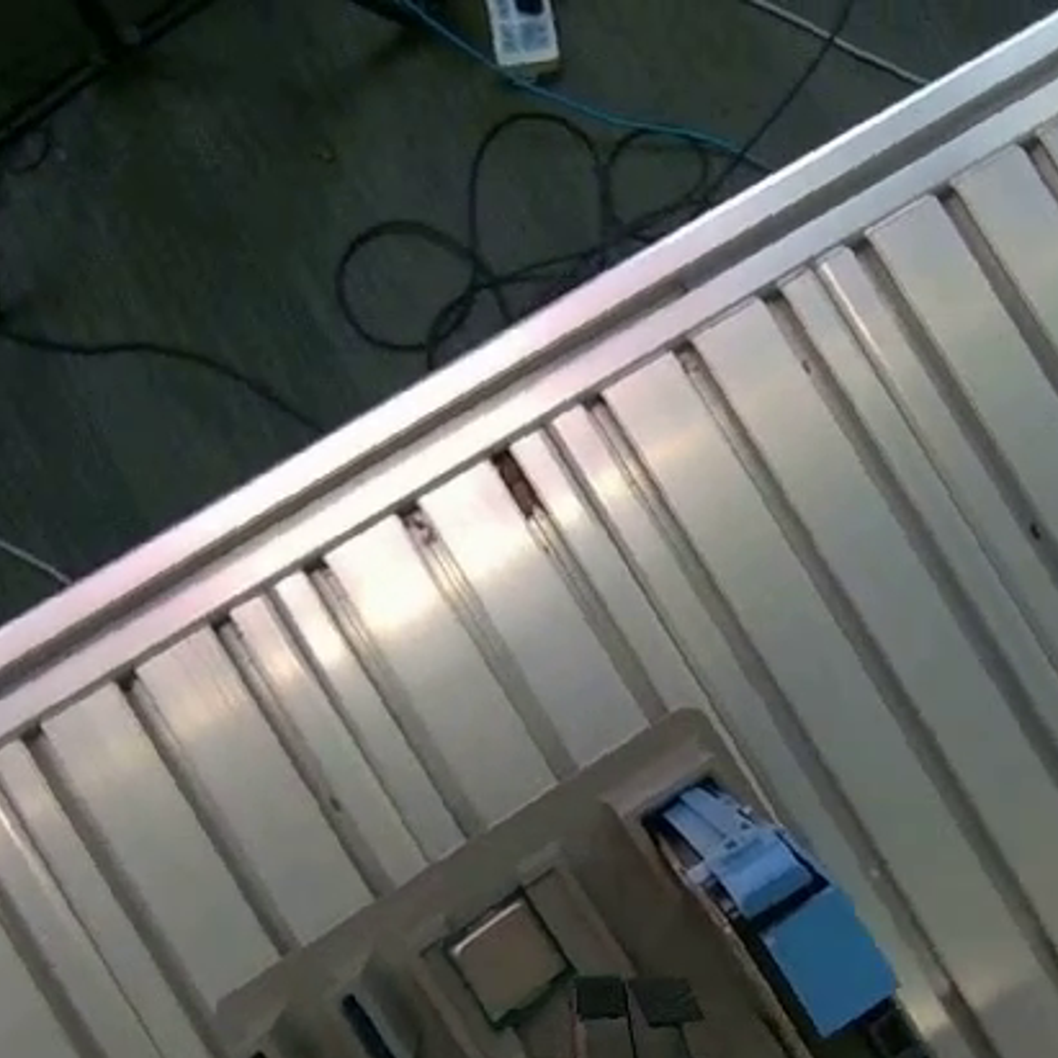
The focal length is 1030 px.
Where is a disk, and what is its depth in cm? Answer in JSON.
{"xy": [832, 964], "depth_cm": 21.8}
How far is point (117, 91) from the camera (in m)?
1.217
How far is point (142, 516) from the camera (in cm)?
120.0
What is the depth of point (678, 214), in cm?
124.6
